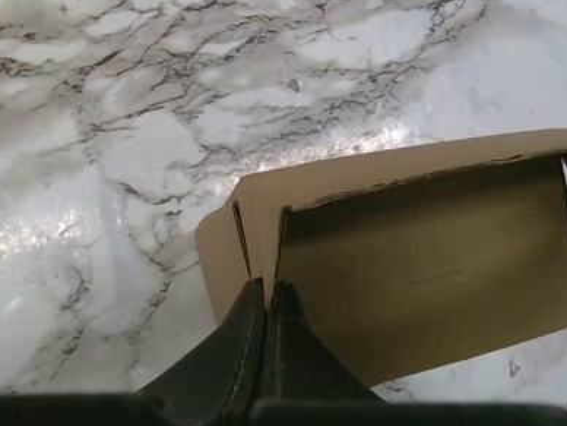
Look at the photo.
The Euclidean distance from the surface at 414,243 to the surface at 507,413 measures 14 cm.
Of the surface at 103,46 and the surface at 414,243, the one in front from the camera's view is the surface at 414,243.
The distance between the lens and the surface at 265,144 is 27 cm.
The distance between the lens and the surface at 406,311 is 17 cm.
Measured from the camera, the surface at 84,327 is 24 cm away.
